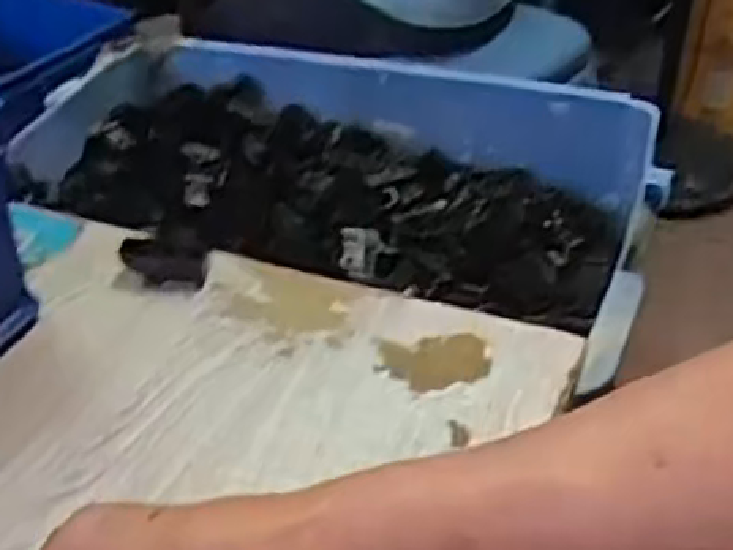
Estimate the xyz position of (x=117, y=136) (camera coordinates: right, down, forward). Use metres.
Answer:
(-0.220, -0.122, 0.910)

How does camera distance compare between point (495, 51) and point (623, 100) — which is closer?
point (623, 100)

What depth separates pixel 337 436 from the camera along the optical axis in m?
0.488

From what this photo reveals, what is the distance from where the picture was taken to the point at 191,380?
1.701 feet

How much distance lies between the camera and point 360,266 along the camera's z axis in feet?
2.428

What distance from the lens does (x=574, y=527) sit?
0.325m

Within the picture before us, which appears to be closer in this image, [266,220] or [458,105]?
[266,220]

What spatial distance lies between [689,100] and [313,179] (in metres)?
1.656

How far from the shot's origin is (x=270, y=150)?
2.873 feet

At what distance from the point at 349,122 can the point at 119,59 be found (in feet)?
0.788

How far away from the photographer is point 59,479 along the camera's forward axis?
18.36 inches

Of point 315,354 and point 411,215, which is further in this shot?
point 411,215

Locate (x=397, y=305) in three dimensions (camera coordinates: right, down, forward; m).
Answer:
(0.017, 0.017, 0.556)

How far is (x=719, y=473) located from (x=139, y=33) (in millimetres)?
768

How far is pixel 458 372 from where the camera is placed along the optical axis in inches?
20.58

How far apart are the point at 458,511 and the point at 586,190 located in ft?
2.081

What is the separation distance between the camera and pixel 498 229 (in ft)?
2.627

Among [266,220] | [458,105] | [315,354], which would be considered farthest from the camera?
[458,105]

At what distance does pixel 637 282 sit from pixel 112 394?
32.6cm

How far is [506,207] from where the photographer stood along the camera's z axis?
0.831m

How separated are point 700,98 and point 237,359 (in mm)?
2030

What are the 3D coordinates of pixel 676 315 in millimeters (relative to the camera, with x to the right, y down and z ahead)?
(585, 76, 1914)

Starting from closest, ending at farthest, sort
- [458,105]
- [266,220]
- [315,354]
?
[315,354] → [266,220] → [458,105]
